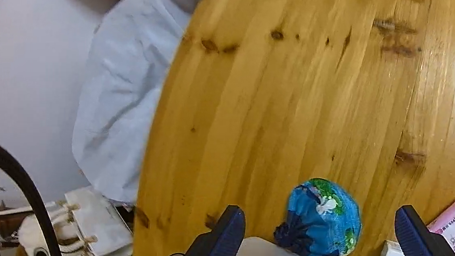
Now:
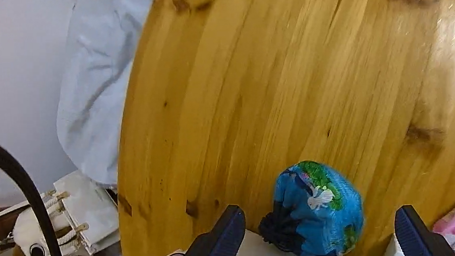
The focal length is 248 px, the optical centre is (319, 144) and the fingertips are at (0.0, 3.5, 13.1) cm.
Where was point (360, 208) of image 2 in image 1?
[358, 216]
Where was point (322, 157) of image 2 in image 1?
[328, 176]
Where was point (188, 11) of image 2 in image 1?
[216, 52]
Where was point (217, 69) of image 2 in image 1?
[241, 103]
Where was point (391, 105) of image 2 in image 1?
[382, 135]
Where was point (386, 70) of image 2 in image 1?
[379, 107]
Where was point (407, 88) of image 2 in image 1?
[395, 121]
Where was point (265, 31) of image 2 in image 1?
[283, 74]
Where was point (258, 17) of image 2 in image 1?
[278, 63]
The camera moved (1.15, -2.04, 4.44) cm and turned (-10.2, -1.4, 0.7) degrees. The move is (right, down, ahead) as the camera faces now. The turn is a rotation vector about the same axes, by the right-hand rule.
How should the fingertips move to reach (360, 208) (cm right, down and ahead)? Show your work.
Same point in image 1: (358, 216)
Lens distortion: small
Without the rotation = (358, 216) rotated by (10.2, 1.4, -0.7) degrees = (363, 170)
Parallax in y = 170 - 208 = -38 px
Pixels from centre = 170 - 144 = 26 px
Depth = (focal length × move down - pixels from centre × move ahead) / parallax = (248 × (-2.04) - 26 × 4.44) / (-38) = (-505.92 - 115.44) / (-38) = -621.36 / (-38) = 16.4 cm
Right of the camera ≈ 2.8 cm
Down from the camera ≈ 4.4 cm
From the fingertips = (right, down, depth) - fingertips = (2.8, 4.4, 16.4) - (0.0, 3.5, 13.1) = (2.8, 0.9, 3.3) cm
If I closed now, would that point be between the fingertips? no
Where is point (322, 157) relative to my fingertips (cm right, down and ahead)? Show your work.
Same point in image 1: (328, 176)
Lens distortion: small
Without the rotation = (328, 176) rotated by (10.2, 1.4, -0.7) degrees = (334, 132)
Parallax in y = 132 - 157 = -25 px
Pixels from centre = 132 - 144 = -12 px
Depth = (focal length × move down - pixels from centre × move ahead) / parallax = (248 × (-2.04) - (-12) × 4.44) / (-25) = (-505.92 - (-53.28)) / (-25) = -452.64 / (-25) = 18.1 cm
Right of the camera = (x - centre x) × depth / focal length = (322 - 319) × 18.1 / 248 = 0.2 cm
Down from the camera = (y - centre y) × depth / focal length = (157 - 144) × 18.1 / 248 = 0.9 cm
From the fingertips = (right, down, depth) - fingertips = (0.2, 0.9, 18.1) - (0.0, 3.5, 13.1) = (0.2, -2.6, 5.0) cm
If I closed now, would that point be between the fingertips? no
